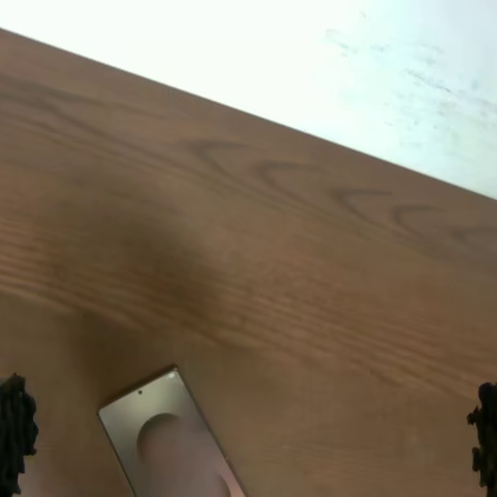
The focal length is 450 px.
**I want to know the distance between the gripper fingertips and the phone.**
around 0.320 m

